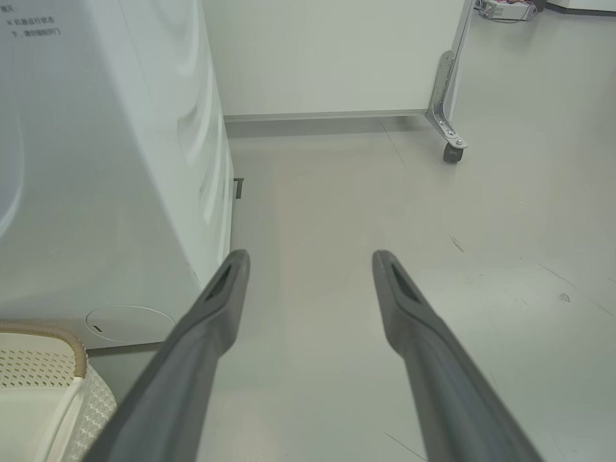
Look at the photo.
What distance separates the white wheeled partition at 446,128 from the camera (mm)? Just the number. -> 919
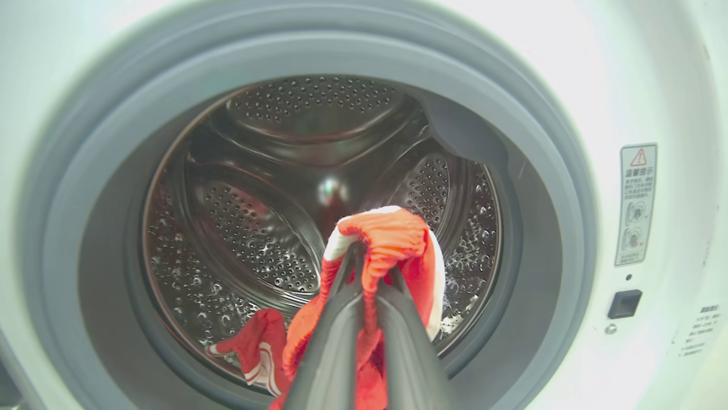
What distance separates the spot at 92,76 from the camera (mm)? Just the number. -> 116
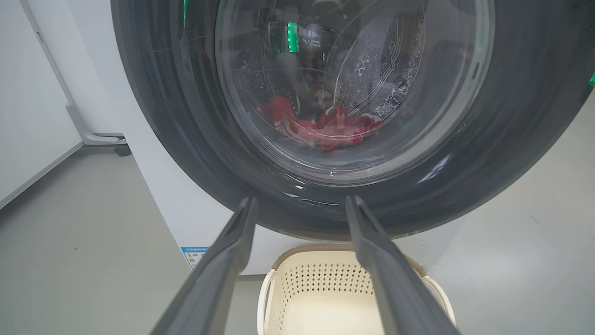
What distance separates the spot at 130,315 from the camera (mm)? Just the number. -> 407
